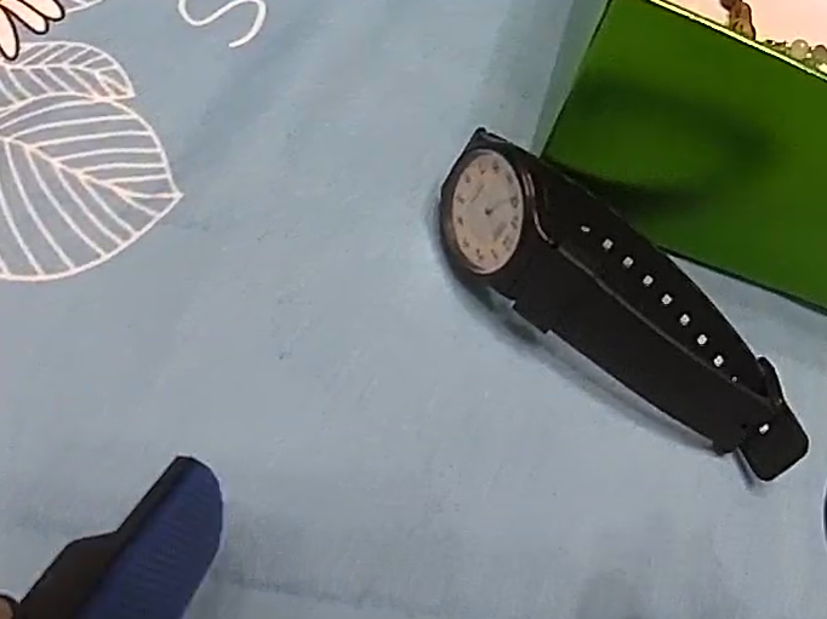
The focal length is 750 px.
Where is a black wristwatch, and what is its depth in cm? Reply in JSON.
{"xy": [523, 233], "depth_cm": 16.4}
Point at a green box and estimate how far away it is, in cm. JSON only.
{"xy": [759, 167], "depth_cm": 17.2}
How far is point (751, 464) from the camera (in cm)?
17.2
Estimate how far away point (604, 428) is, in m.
0.17
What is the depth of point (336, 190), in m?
0.19
